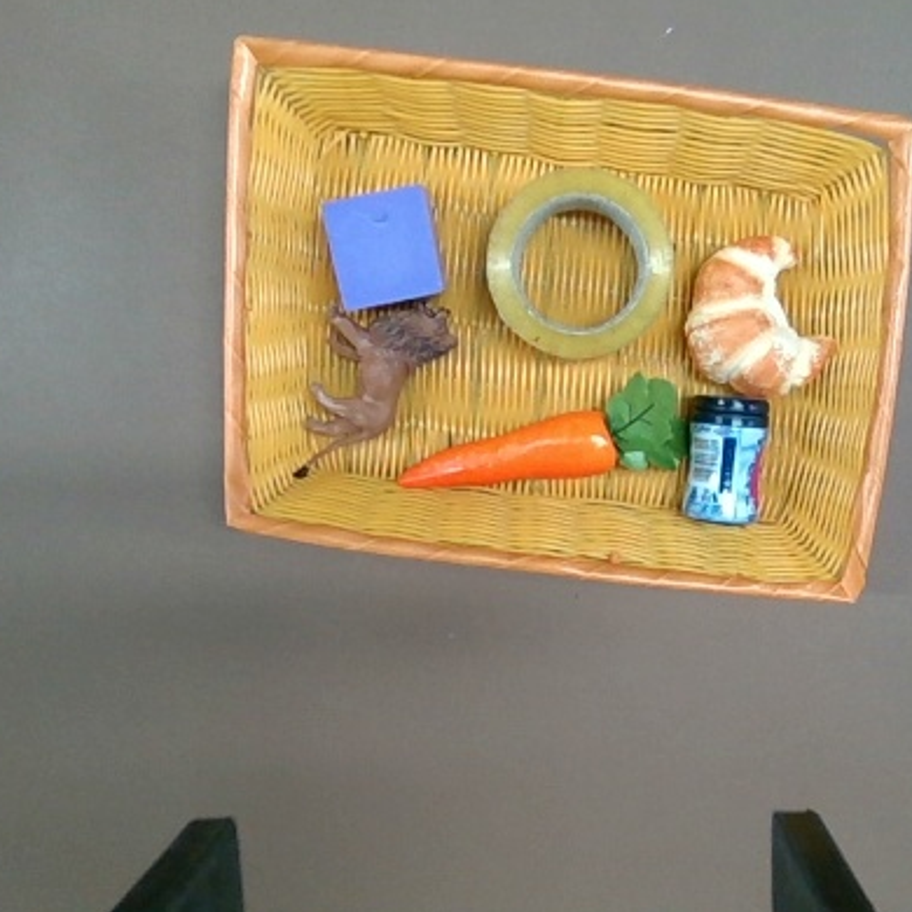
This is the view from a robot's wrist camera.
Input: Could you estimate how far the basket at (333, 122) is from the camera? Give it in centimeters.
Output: The basket at (333, 122) appears at a camera distance of 54.9 cm.
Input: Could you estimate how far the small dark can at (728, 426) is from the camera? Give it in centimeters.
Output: The small dark can at (728, 426) appears at a camera distance of 55.6 cm.
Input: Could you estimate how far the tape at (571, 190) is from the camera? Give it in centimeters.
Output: The tape at (571, 190) appears at a camera distance of 53.7 cm.
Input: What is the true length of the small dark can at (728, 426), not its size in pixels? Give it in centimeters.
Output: At full length, the small dark can at (728, 426) measures close to 7.7 cm.
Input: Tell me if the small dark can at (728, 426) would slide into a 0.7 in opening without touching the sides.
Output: nope
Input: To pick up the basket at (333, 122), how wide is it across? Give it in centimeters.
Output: Width-wise, the basket at (333, 122) comes in at 39.4 cm.
